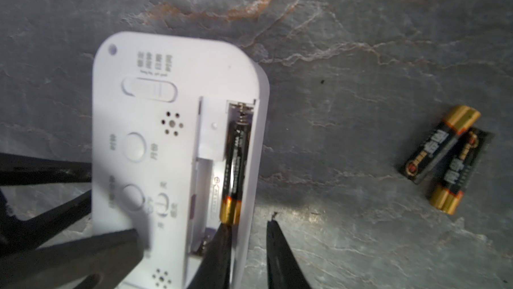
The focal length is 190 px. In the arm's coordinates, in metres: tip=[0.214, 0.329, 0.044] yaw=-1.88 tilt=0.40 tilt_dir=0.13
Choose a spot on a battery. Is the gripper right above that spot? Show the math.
Battery: at (444, 137)
Going straight down, the gripper lands at: (248, 233)
Error right in the image ≈ 0.095 m
Error up in the image ≈ 0.044 m
Image right, in the arm's axes = (cos(yaw), sin(yaw)) = (cos(-1.88), sin(-1.88)) = (-0.304, -0.953)
Image up, in the arm's axes = (-sin(yaw), cos(yaw)) = (0.953, -0.304)
Move = error right × image right + error up × image up = 0.095 × (-0.304, -0.953) + 0.044 × (0.953, -0.304) = (0.013, -0.104) m
New position = tip + move = (0.214, 0.329) + (0.013, -0.104) = (0.227, 0.225) m
Length of the move = √(0.013² + (-0.104)²) = 0.105 m
Lined up (within 0.02 m)? 0.105 ≥ 0.02, so no
